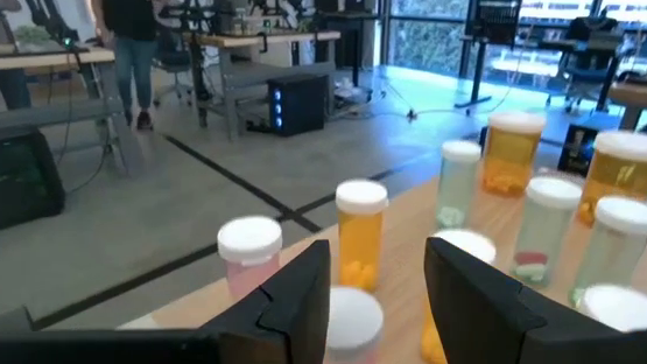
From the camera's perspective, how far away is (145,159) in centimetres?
288.3

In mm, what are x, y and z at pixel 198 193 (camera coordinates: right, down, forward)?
(-776, 70, 2394)

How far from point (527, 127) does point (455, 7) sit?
4797mm

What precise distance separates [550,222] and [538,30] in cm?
438.7

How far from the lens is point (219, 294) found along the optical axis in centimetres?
21.6

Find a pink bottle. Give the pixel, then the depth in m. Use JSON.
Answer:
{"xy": [347, 334], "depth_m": 0.108}

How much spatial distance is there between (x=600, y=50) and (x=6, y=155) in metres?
4.378

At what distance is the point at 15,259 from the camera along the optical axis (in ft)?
6.009

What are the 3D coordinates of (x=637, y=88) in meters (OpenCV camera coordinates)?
(1.288, -0.386, 1.481)

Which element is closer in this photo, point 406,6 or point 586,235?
point 586,235

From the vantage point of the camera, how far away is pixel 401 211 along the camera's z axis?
297 mm

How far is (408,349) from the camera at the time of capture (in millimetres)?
178

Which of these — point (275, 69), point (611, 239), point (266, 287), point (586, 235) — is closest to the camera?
point (266, 287)

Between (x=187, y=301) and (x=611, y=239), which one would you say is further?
(x=187, y=301)

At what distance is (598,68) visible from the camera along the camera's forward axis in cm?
332.9

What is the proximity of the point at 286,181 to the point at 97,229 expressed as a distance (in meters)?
1.101

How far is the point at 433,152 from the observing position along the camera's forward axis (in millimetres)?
2963

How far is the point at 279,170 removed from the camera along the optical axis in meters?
2.690
